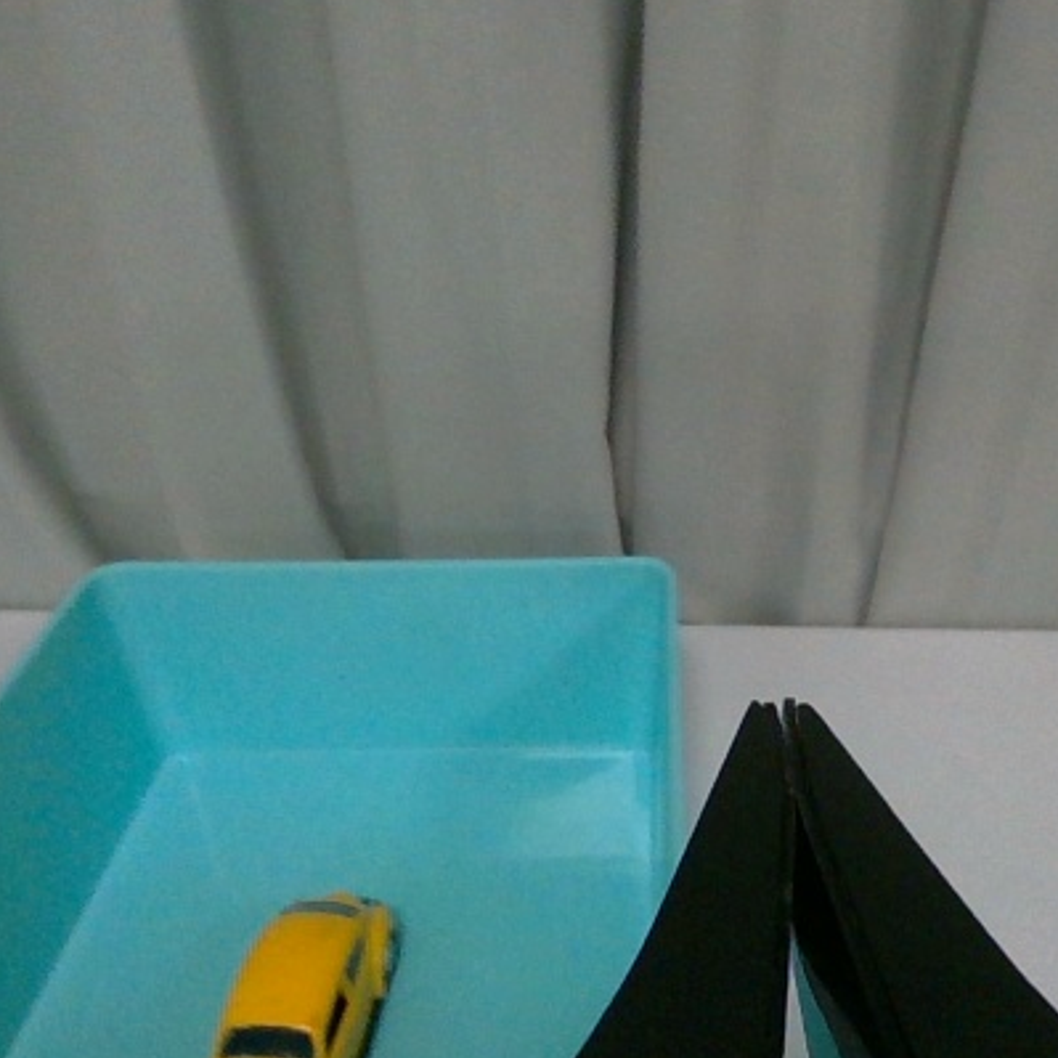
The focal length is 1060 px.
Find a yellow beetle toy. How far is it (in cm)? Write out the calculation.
Pixel: (306, 1008)
Edges: (234, 987), (373, 1031)
Apparent size = sqrt((373 - 234)^2 + (1031 - 987)^2) = 146 px
Physical size: about 4.9 cm
Depth = focal length * physical size / apparent size = 1060 * 4.9 / 146 = 35.6 cm
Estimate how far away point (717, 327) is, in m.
0.44
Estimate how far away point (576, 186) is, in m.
0.40
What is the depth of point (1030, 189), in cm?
40.5
